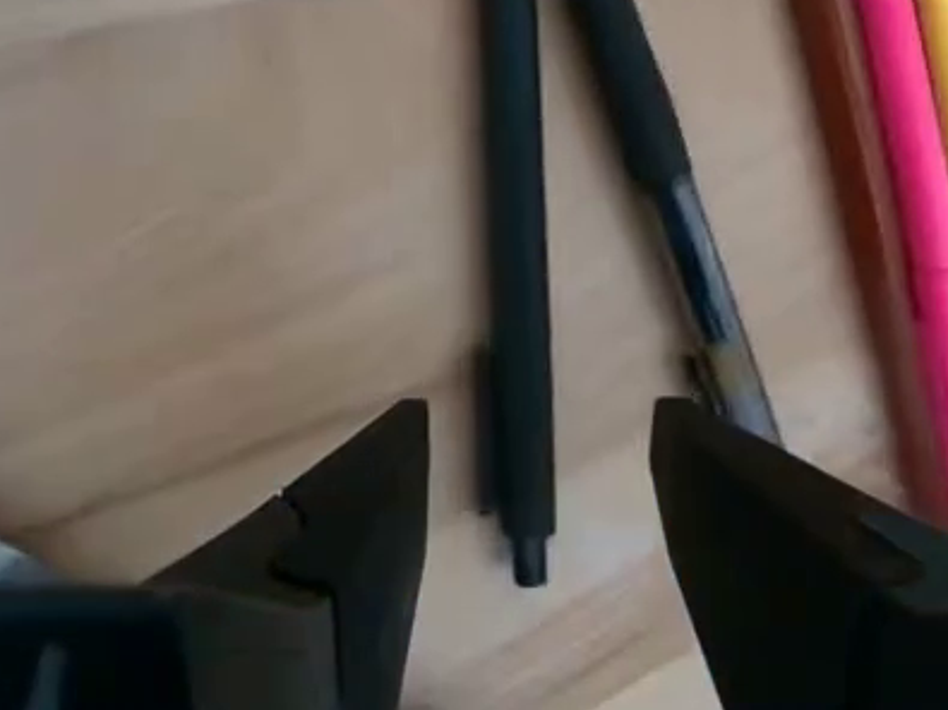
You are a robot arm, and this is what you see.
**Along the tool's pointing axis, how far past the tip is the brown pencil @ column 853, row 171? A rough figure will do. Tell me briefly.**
Approx. 5 centimeters.

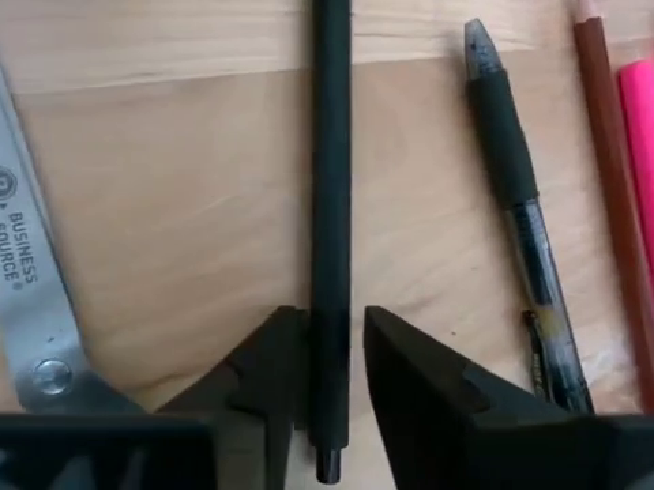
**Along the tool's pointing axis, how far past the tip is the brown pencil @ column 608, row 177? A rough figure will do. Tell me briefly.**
Approx. 3 centimeters.

